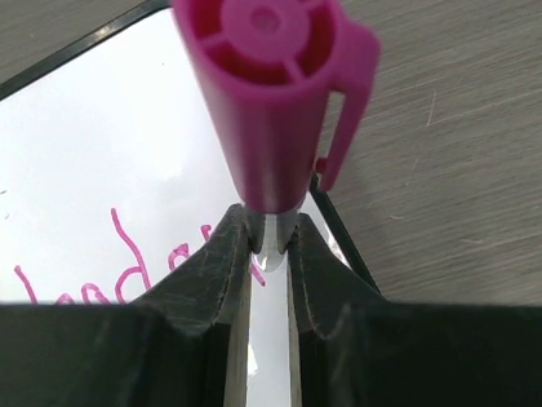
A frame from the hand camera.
Q: Judging by depth only, is point (89, 181) nearer to the viewer than point (528, 208)? True or false?
A: true
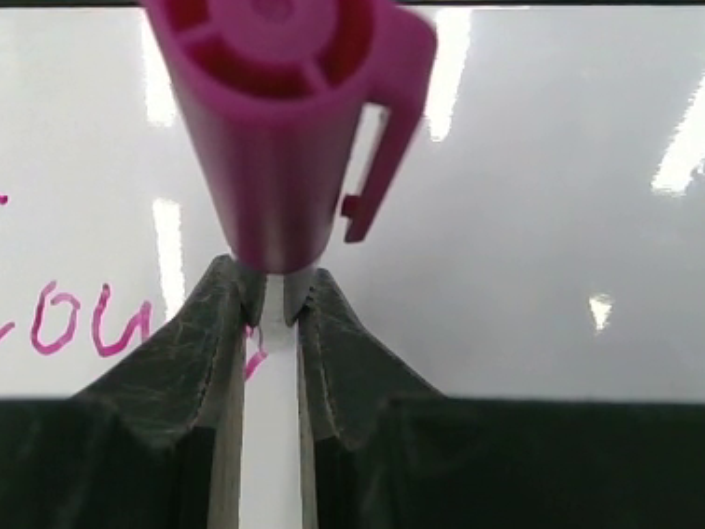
Q: Judging by depth only, is point (252, 395) nearer to the viewer than point (666, 135)? True or false?
A: false
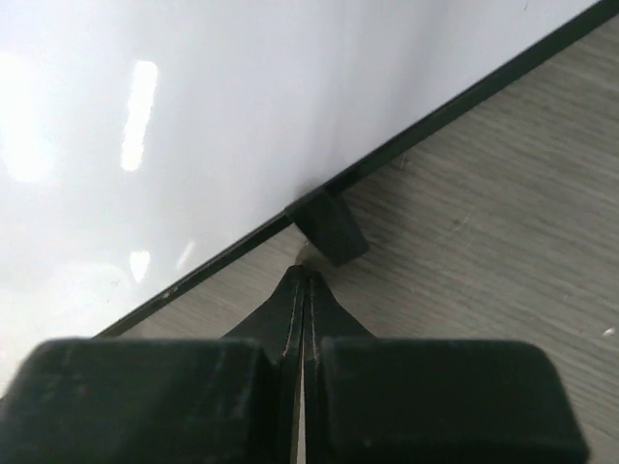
Q: Judging by depth only, is point (168, 243) nearer to the viewer than point (564, 449)? True or false?
A: false
